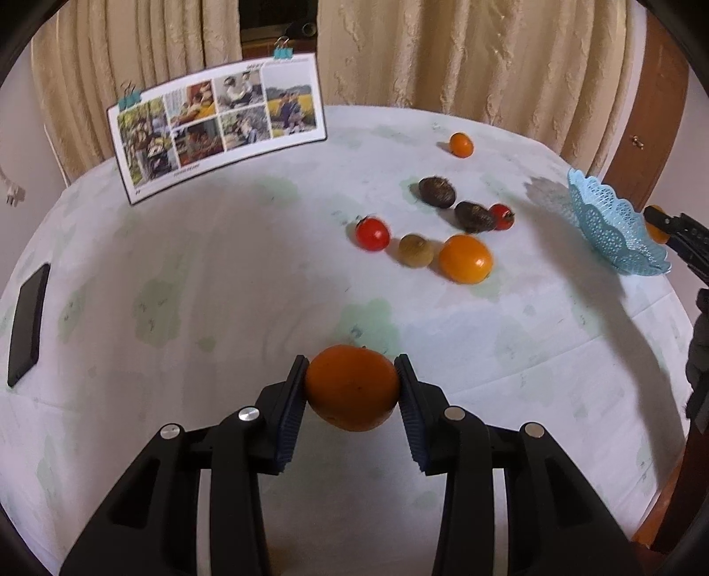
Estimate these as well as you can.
Find the true width of the brownish round fruit. Use mm.
=> 27 mm
The small orange or the round table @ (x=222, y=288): which one is farther away from the camera?
=> the small orange
What distance separates the brownish round fruit @ (x=415, y=251) from the photo card @ (x=217, y=129), in mm?
=> 292 mm
